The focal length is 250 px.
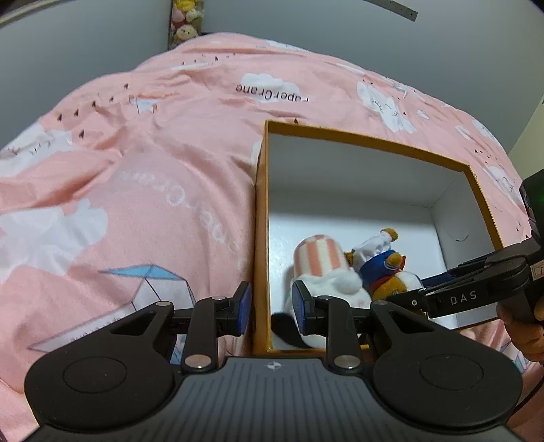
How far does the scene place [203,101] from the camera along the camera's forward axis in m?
0.412

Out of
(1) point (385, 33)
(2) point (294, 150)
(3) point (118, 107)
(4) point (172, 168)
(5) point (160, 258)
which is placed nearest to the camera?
(5) point (160, 258)

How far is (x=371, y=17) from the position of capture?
4.283ft

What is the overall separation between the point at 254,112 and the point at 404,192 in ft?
1.013

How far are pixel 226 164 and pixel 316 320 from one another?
0.221 m

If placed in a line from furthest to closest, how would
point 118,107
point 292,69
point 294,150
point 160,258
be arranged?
point 292,69, point 118,107, point 294,150, point 160,258

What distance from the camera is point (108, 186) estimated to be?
0.201 metres

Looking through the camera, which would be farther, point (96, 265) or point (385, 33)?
point (385, 33)

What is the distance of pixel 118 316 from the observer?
0.136 metres

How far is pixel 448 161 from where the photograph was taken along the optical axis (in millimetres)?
280

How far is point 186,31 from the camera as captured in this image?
1.512 meters

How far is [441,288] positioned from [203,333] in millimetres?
180

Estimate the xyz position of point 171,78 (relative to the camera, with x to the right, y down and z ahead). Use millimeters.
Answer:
(-240, -337, 477)

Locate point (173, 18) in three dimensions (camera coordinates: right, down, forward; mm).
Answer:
(-824, -1666, 1406)

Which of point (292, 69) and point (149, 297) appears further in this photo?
point (292, 69)

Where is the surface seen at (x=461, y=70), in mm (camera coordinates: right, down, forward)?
(1519, -1256, 1341)

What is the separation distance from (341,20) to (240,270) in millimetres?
2017

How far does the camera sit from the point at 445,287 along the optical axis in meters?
0.159

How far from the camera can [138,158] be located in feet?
0.803

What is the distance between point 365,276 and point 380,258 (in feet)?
0.080

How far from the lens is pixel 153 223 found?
0.185m

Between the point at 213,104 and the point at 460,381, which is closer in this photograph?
the point at 460,381

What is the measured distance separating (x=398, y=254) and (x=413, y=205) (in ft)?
0.621
